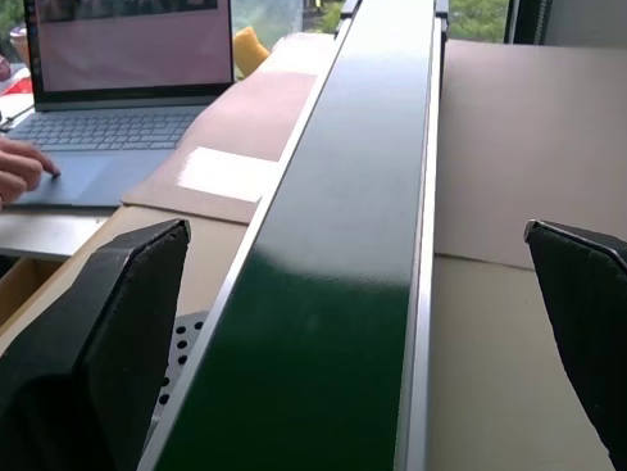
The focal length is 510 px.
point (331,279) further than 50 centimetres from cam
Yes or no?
No.

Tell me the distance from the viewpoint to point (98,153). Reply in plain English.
Relative to the camera, point (98,153) sits at a depth of 57.9 centimetres.

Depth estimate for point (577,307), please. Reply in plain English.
The camera sees point (577,307) at a depth of 8.6 centimetres.

